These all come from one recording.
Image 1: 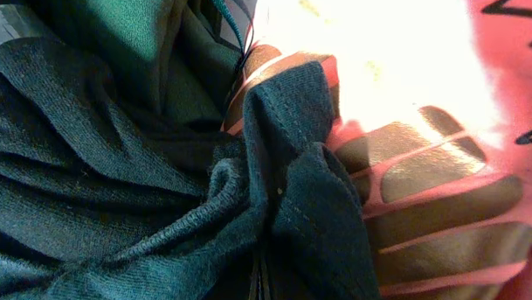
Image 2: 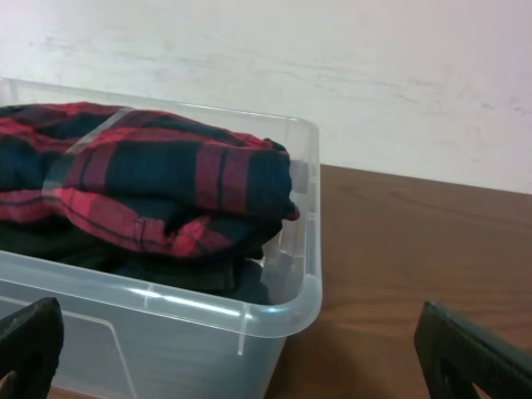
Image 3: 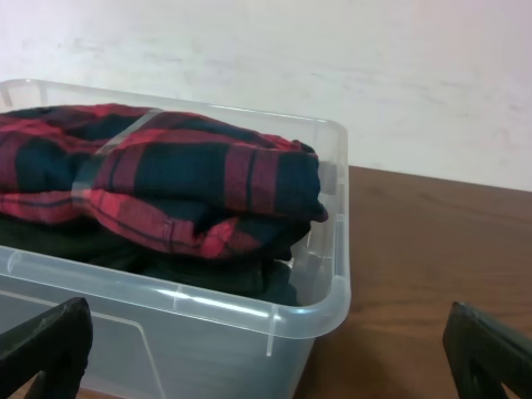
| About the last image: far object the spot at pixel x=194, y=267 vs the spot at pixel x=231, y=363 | spot at pixel x=194, y=267 |
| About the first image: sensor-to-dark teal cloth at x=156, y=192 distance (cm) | 9 |
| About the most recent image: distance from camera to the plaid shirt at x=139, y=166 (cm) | 21 |
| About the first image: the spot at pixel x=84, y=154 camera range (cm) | 8 |
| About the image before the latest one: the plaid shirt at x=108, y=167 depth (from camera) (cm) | 20 |
